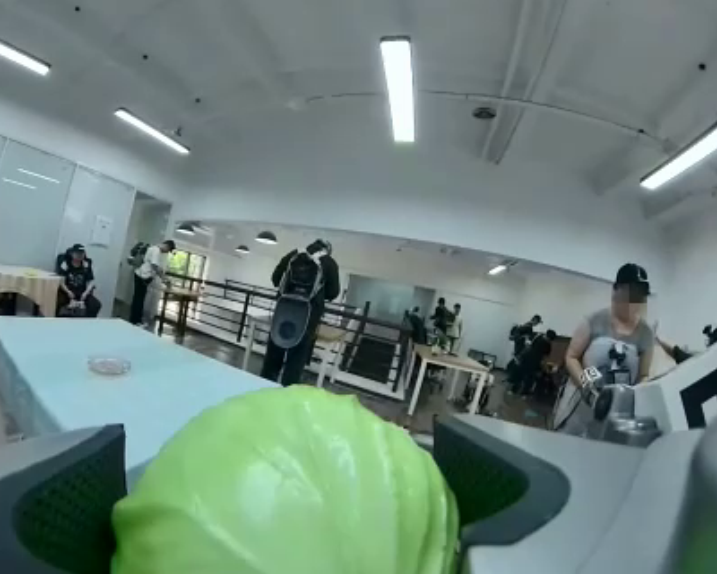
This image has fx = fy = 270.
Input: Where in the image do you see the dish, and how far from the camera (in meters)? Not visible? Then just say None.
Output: (110, 366), 0.64 m
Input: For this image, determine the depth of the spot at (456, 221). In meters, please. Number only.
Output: 3.52
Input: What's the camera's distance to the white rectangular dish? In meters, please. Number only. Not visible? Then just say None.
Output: None
